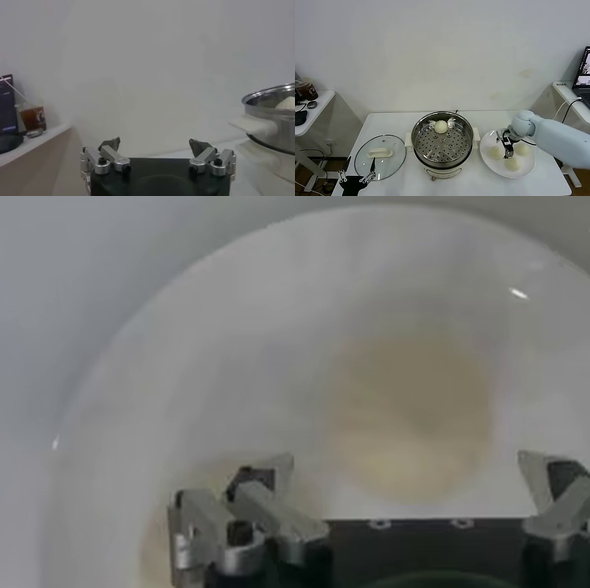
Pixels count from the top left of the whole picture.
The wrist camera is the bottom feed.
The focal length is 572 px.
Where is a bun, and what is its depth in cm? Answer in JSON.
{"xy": [409, 412], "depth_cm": 28.1}
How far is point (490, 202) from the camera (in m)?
0.288
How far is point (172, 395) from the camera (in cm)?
26.0
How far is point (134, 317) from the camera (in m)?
0.249
